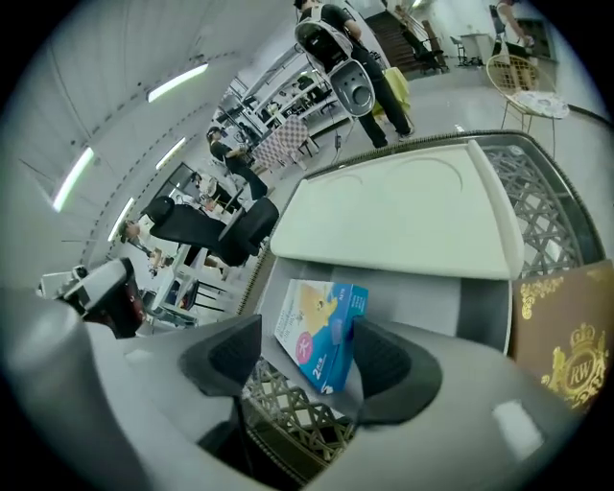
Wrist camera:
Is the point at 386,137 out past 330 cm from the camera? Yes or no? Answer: No.
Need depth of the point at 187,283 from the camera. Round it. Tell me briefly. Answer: It's roughly 116 cm from the lens.
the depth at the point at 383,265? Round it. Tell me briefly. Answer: Approximately 10 cm.
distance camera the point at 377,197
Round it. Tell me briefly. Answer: Looks like 13 cm.
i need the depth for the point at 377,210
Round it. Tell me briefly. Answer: Close to 12 cm.
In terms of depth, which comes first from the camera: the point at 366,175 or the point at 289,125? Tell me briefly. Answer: I'd say the point at 366,175.
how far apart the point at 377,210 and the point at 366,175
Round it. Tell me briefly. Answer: Close to 6 cm.
